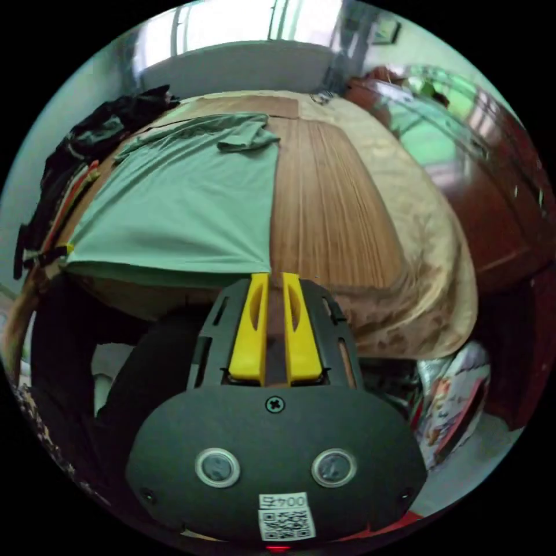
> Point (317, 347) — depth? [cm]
I'd estimate 7.0 centimeters.
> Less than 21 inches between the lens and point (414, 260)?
yep
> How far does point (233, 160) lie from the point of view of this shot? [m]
I'd say 0.302 meters.
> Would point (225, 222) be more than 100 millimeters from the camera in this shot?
yep
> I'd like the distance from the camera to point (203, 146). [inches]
The depth is 12.6 inches.
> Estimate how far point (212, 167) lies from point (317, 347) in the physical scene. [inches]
I get 15.5 inches.
